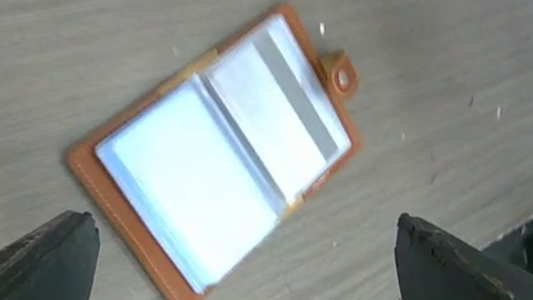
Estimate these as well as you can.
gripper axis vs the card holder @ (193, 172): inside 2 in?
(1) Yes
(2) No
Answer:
2
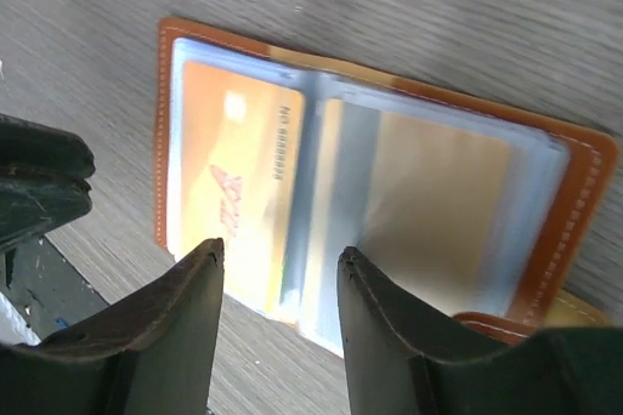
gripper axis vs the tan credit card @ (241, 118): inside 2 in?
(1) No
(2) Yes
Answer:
2
